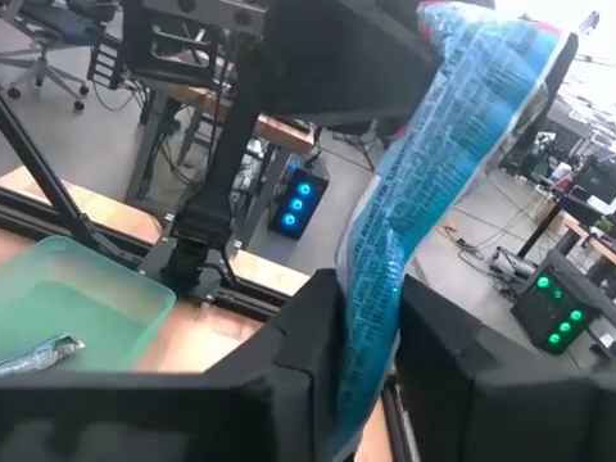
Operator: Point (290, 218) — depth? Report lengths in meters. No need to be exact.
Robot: 2.92 meters.
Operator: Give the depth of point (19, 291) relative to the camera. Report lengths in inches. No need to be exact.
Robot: 21 inches.
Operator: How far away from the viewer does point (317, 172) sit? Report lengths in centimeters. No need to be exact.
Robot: 284 centimeters.
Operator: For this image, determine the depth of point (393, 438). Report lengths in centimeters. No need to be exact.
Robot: 59 centimeters.
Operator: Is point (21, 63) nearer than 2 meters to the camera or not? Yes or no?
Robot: No.
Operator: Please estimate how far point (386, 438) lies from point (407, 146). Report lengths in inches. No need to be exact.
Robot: 23 inches.
